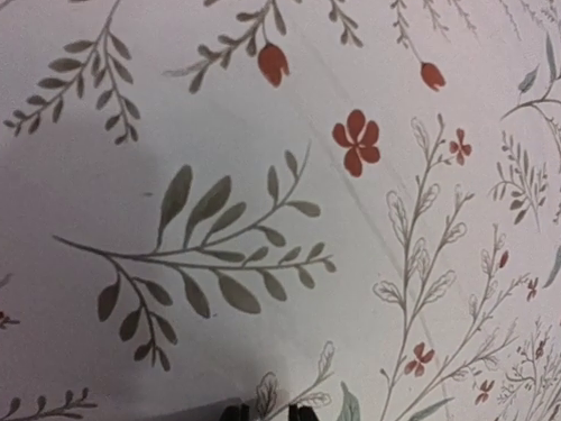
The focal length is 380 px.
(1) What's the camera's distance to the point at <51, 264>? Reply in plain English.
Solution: Somewhere near 7.0 cm.
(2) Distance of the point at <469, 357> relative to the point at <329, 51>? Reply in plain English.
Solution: Approximately 12.9 cm.
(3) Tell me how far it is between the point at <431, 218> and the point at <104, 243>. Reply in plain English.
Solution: Just about 9.5 cm.
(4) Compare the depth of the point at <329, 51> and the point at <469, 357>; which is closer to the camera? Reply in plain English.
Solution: The point at <329, 51>, I think.
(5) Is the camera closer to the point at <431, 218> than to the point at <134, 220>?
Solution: no
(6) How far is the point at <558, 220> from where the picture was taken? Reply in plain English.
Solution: I'd estimate 16.5 cm.
